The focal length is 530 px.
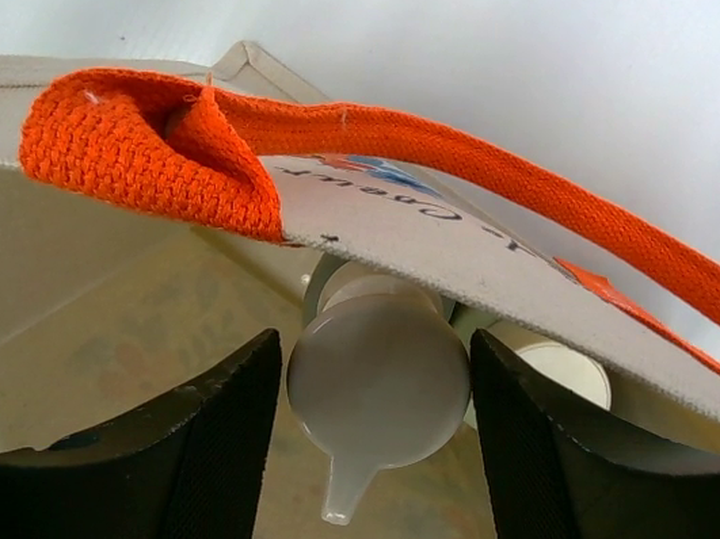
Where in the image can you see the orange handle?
(496, 186)

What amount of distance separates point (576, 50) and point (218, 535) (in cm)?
31.9

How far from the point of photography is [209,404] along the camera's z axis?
0.093m

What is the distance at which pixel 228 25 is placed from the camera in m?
0.313

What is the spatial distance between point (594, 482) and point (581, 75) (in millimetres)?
307

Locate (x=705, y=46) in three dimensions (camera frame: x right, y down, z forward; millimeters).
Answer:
(209, -135, 306)

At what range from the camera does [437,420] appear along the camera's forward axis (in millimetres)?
135

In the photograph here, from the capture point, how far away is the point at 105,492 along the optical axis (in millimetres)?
57

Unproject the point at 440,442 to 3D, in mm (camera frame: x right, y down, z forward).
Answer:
(21, 45, 137)

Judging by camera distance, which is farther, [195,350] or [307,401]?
[195,350]

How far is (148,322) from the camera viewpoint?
25.4cm

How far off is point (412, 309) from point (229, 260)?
20.9 cm

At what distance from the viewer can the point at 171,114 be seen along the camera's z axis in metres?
0.091

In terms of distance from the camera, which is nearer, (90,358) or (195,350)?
(90,358)

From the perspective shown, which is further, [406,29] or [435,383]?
[406,29]

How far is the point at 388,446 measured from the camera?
0.449 feet

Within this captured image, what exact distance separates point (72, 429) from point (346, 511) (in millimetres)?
120

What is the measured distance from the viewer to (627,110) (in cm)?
31.4
